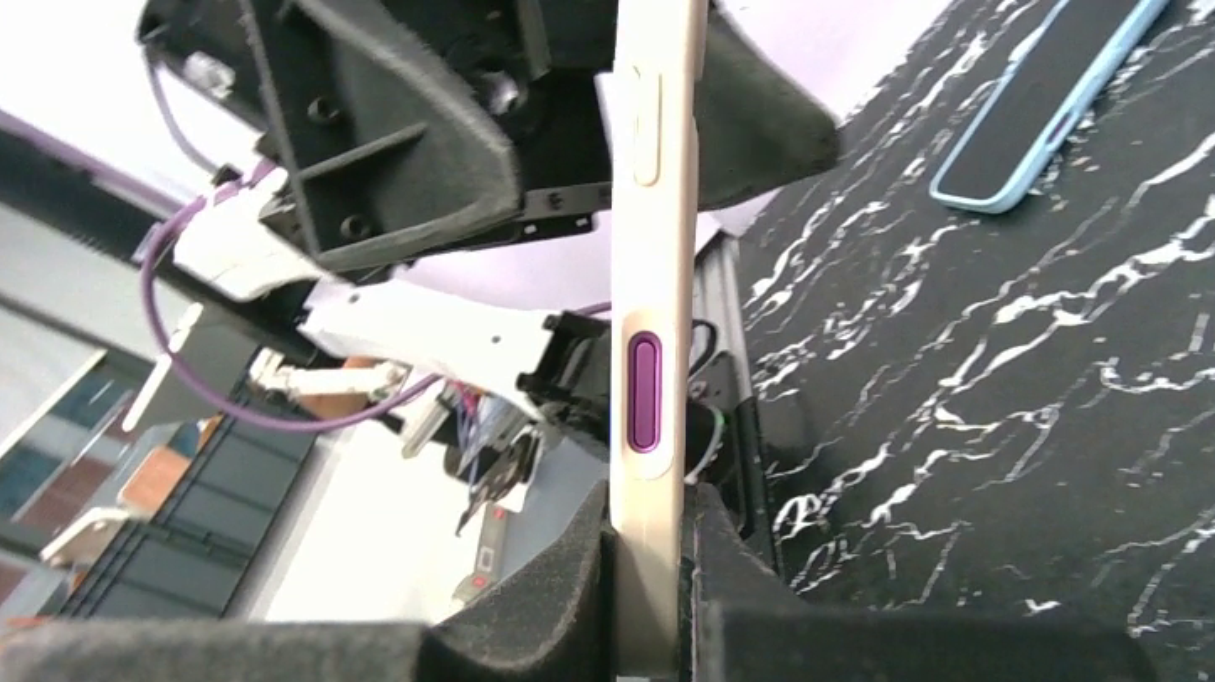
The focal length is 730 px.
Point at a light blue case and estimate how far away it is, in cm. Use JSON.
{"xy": [1115, 49], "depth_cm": 39.0}
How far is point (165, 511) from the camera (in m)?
2.12
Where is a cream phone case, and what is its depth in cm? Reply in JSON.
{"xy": [646, 68], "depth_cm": 10.6}
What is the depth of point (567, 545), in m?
0.10
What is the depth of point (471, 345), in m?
0.50
